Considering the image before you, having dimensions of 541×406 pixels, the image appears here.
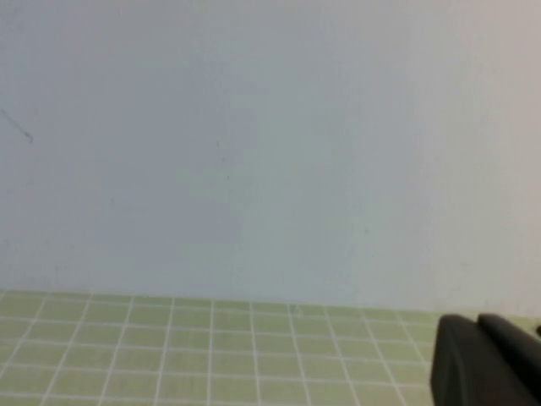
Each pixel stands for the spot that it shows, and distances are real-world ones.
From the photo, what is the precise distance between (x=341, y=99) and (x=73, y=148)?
29.2cm

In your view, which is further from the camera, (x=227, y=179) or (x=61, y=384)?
(x=227, y=179)

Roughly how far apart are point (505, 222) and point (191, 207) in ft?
1.265

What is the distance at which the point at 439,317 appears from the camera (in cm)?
67.7

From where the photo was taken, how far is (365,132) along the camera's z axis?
574 mm

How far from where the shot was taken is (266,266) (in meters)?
0.634

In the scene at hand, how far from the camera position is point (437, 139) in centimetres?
58.6

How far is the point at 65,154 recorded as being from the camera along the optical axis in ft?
1.816

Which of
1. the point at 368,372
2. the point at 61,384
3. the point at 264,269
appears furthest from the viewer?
the point at 264,269

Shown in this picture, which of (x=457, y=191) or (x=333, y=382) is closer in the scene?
(x=333, y=382)

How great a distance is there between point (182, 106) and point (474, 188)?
1.165 ft

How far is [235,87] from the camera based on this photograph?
54.1 centimetres

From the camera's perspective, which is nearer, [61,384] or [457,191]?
[61,384]

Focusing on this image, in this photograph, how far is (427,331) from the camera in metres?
0.640

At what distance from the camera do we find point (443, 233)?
0.638m

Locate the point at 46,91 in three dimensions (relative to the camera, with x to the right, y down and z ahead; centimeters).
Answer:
(-22.5, -12.4, 52.6)

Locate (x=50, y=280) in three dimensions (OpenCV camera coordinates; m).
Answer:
(-0.259, 0.079, 0.613)

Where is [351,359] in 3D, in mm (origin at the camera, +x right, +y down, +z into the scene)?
(91, 160, 567)

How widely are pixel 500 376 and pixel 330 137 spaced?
1.634 ft

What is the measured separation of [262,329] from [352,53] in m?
0.323

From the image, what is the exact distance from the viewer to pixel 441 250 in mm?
648

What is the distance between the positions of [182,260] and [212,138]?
0.156m

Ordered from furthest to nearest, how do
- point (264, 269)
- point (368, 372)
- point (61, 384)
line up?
point (264, 269), point (368, 372), point (61, 384)
